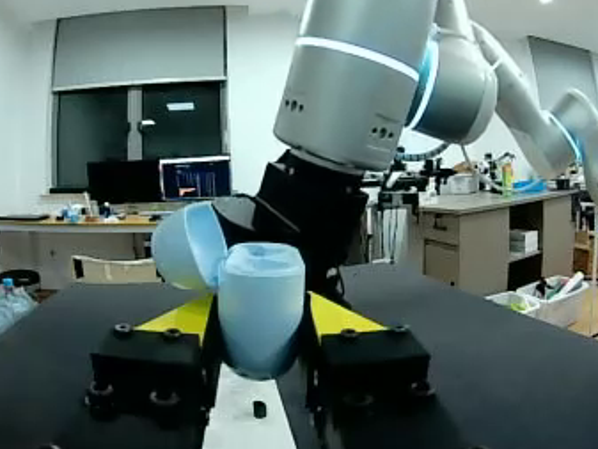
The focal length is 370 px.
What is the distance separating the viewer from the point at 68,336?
1.357 feet

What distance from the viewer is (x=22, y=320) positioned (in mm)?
433

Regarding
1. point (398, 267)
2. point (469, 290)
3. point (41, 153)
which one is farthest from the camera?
point (41, 153)

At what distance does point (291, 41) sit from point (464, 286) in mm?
2393

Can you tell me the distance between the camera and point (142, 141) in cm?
285.2

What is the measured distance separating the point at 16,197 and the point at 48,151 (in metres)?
0.49

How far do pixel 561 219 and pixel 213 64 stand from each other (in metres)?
2.86

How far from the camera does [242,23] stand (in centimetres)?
282.4

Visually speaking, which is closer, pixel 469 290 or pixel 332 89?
pixel 332 89

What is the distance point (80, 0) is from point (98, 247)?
6.588 feet

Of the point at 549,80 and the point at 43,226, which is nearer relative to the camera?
the point at 43,226

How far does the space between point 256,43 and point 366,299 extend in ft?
9.38

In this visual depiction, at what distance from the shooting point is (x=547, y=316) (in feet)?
4.92

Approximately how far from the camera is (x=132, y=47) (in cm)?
266.4

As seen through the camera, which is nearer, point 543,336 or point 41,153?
point 543,336

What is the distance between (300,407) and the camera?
0.30 metres

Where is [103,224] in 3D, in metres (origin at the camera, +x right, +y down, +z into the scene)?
(-1.185, 0.037, 2.075)

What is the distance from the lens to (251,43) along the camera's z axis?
286.5 cm

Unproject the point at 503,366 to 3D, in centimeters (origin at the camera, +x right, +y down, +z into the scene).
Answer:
(20.2, 14.9, 31.4)

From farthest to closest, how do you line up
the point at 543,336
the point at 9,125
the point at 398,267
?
the point at 9,125 > the point at 398,267 > the point at 543,336

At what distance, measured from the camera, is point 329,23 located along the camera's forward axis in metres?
0.22

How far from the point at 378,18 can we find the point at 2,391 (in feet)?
1.48

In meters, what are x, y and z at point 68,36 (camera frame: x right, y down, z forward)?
(-2.026, -1.588, 2.513)
